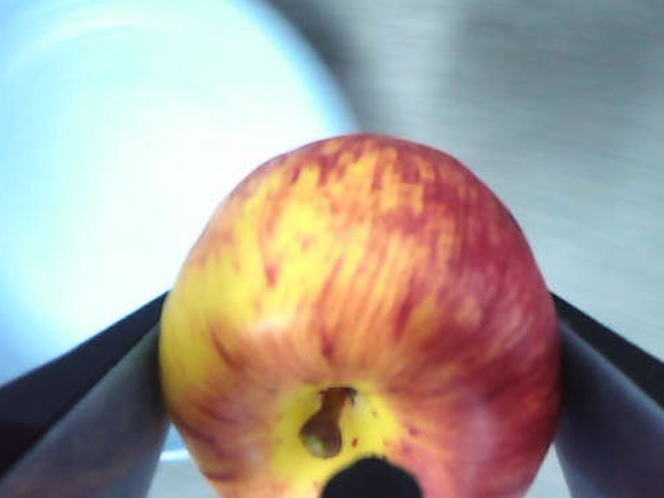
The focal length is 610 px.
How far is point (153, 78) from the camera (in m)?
0.25
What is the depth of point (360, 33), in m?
0.23
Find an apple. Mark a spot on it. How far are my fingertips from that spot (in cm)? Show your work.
Where the fingertips would meet: pixel (362, 299), depth ~ 13.4 cm
Apple: pixel (359, 309), depth ~ 8.4 cm
Ahead = object depth - fingertip depth = 8.4 - 13.4 = -5.0 cm
Right of the fingertips ~ 0.0 cm
Down from the fingertips ~ -0.8 cm
Total distance = sqrt(ahead**2 + right**2 + down**2) = sqrt((-5.0)**2 + 0.0**2 + (-0.8)**2) = 5.1 cm
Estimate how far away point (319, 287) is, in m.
0.08
